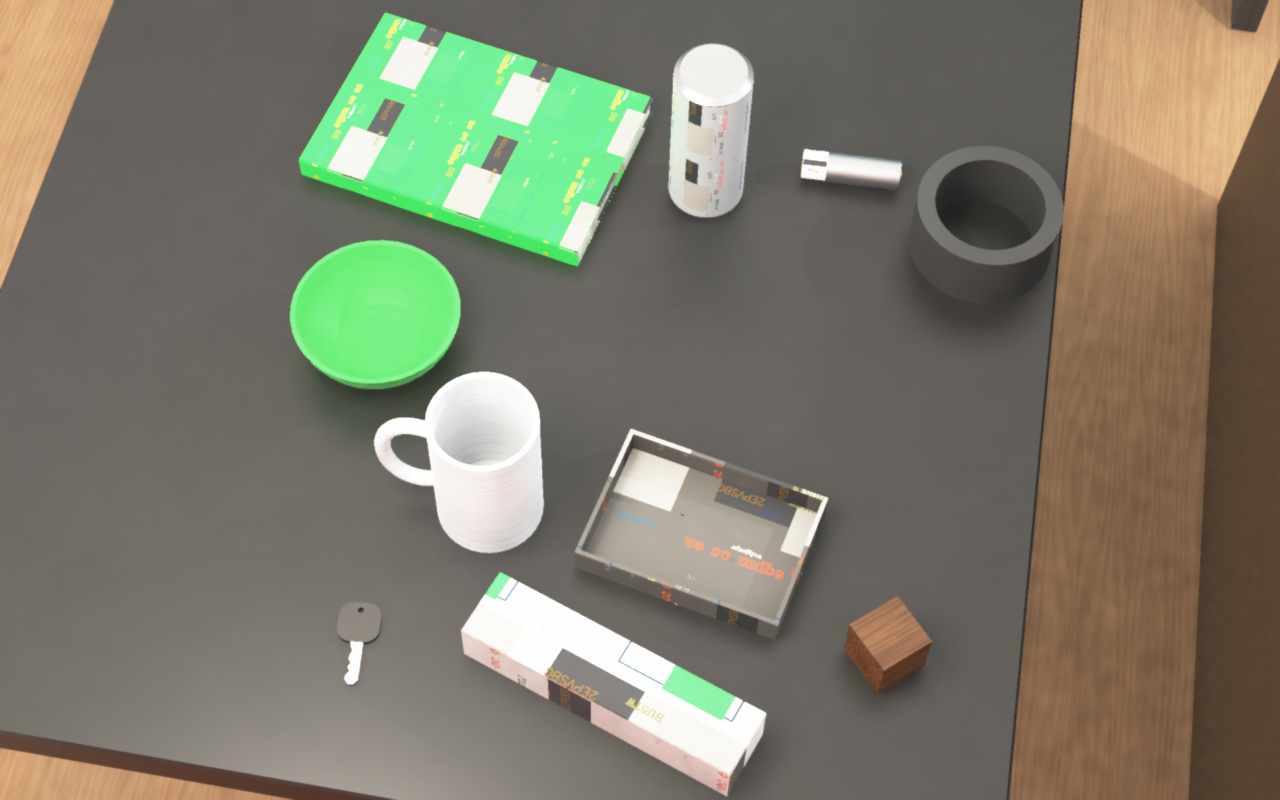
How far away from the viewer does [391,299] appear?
4.837 feet

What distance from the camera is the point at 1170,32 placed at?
100.77 inches

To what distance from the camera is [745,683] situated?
4.401 ft

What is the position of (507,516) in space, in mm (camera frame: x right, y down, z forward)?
(-83, 73, 1347)

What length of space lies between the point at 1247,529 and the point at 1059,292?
45.0cm

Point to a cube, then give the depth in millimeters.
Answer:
(887, 644), 1317 millimeters

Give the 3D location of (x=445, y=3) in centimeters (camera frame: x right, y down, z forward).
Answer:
(-14.7, -29.9, 161.8)

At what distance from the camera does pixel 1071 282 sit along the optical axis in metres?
2.38

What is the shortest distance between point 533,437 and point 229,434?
24.2 cm

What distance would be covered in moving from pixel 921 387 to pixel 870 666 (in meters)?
0.22

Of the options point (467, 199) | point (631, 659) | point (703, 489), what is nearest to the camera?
point (631, 659)

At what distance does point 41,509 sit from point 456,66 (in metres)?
0.44

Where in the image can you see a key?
(358, 632)

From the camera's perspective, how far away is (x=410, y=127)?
1537 millimetres

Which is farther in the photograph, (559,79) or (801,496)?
(559,79)

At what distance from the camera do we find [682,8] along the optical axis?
1.62 metres

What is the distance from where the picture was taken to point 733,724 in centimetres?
128.8

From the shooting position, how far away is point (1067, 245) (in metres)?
2.40

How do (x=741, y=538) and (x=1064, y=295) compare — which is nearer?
(x=741, y=538)
